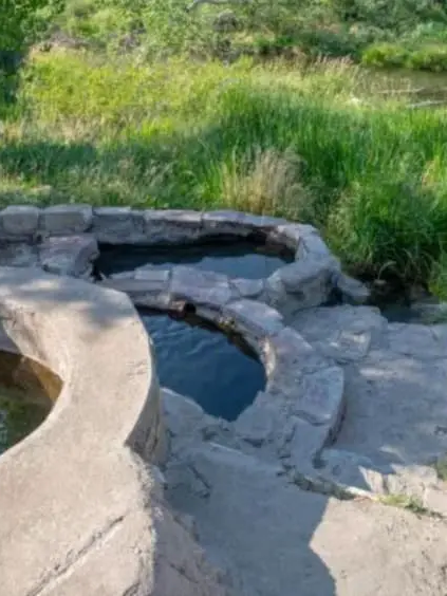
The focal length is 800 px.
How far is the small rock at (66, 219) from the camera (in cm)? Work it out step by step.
Edge pixels: (40, 220), (92, 218)
Actual span ~ 40.2 cm
Span in the image = sqrt((92 - 40)**2 + (220 - 218)**2) = 52 px
Distance = focal length * actual span / span in the image = 800 * 40.2 / 52 = 618.5 cm
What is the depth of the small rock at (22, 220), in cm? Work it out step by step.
Edge pixels: (0, 218), (39, 218)
Actual span ~ 29.5 cm
Span in the image = 39 - 0 = 39 px
Distance = focal length * actual span / span in the image = 800 * 29.5 / 39 = 605.1 cm
